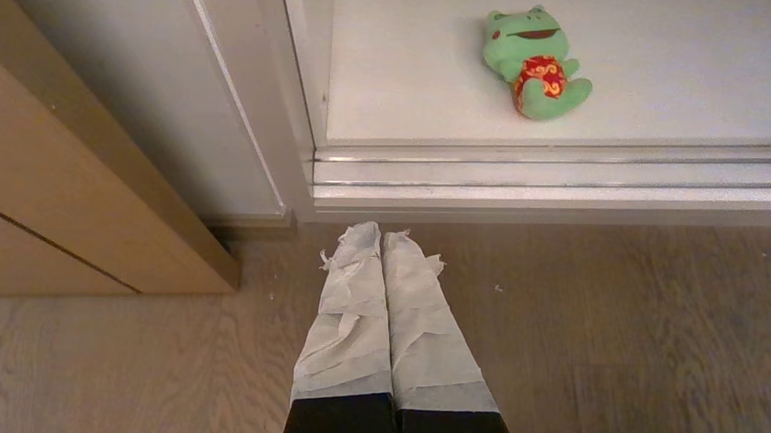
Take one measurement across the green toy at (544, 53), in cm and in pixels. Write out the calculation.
Physical size ≈ 10.8 cm
Opposite edges: (502, 76), (567, 41)
Apparent size = sqrt((567 - 502)^2 + (76 - 41)^2) = 74 px
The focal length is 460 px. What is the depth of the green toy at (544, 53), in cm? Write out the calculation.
Depth = focal length * physical size / apparent size = 460 * 10.8 / 74 = 67.1 cm
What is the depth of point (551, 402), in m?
0.65
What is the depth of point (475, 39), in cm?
76.1
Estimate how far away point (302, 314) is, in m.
0.71
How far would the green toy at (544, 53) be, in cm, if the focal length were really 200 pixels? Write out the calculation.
Depth = focal length * physical size / apparent size = 200 * 10.8 / 74 = 29.2 cm
